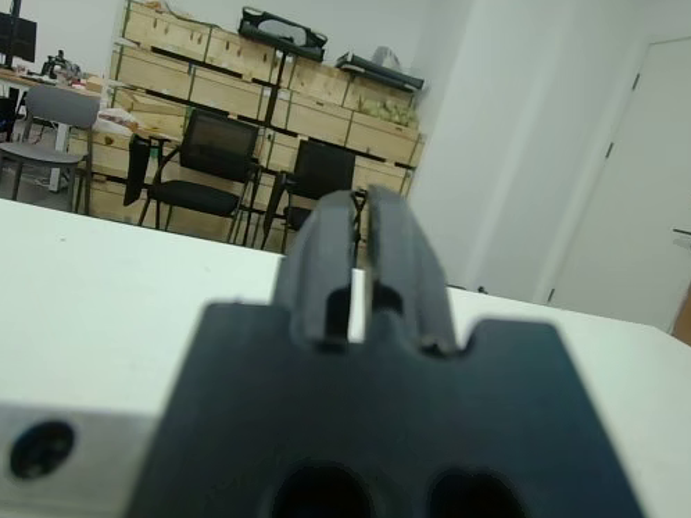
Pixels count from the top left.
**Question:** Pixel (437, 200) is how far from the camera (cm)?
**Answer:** Along the camera's viewing axis, pixel (437, 200) is 282.8 centimetres out.

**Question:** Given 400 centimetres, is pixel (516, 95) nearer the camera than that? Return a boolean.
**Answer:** True

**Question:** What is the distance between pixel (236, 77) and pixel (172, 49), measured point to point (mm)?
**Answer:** The straight-line distance between pixel (236, 77) and pixel (172, 49) is 432 millimetres.

